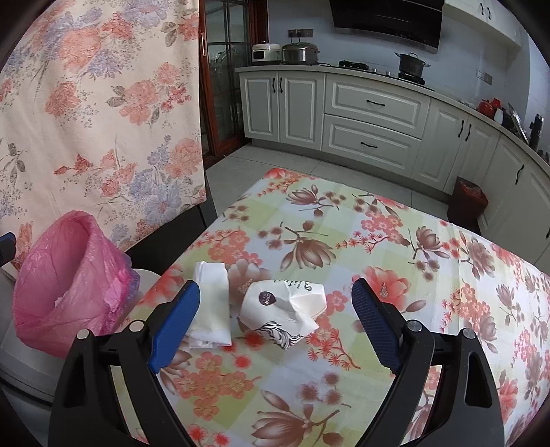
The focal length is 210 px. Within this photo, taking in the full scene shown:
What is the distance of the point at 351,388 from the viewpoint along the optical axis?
0.491 feet

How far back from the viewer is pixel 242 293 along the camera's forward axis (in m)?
0.234

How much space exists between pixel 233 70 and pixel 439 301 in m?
2.224

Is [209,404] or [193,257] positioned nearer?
[209,404]

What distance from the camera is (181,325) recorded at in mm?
86

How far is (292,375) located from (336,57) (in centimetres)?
214.0

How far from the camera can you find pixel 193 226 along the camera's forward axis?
72.1cm

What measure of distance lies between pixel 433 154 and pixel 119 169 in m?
1.688

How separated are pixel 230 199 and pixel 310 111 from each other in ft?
2.935

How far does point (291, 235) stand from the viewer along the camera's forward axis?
0.962ft

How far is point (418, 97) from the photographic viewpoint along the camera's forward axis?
0.944 m

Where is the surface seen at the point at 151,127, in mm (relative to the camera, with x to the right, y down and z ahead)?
(-311, -250, 420)

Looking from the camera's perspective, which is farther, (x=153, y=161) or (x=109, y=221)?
(x=153, y=161)

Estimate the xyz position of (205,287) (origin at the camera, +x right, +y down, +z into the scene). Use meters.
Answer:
(-0.075, 0.064, 0.211)

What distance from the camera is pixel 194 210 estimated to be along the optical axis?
0.696 metres

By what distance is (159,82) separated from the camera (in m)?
0.373

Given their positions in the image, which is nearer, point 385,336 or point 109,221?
point 385,336

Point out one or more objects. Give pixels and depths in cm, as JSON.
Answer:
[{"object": "table", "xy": [430, 275], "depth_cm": 22.8}, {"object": "crumpled paper cup", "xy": [284, 309], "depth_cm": 17.1}]
